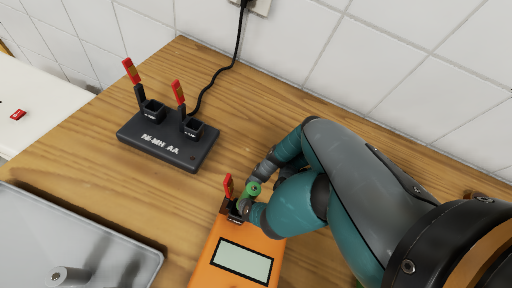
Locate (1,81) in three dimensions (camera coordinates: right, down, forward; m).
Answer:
(-0.624, -0.153, 0.498)

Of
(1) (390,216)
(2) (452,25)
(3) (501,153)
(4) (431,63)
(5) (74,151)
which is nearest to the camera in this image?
(1) (390,216)

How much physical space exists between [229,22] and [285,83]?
0.166 m

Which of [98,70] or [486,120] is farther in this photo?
[98,70]

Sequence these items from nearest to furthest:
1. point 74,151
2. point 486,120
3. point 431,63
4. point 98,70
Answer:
point 74,151
point 431,63
point 486,120
point 98,70

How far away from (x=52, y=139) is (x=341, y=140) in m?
0.344

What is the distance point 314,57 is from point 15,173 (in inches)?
18.40

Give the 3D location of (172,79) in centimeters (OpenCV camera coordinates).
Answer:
(-15.3, -11.8, 37.2)

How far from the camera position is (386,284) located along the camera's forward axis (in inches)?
2.36

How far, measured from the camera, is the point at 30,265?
0.192 m

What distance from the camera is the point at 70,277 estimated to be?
0.163 meters

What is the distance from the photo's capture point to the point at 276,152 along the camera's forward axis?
0.166 m

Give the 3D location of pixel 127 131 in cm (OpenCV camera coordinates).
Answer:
(-17.2, -1.7, 27.3)

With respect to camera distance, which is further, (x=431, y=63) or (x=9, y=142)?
(x=9, y=142)

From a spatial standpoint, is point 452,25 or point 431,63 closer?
point 452,25

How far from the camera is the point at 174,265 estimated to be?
0.222 meters

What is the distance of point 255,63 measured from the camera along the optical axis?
44.8cm

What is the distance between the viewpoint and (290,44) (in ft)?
1.289

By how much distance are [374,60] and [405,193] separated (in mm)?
370

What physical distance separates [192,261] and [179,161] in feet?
0.393

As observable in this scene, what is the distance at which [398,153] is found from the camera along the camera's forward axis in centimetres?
41.9

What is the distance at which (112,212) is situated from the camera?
23.5 cm

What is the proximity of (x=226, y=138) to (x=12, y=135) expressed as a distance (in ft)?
1.602
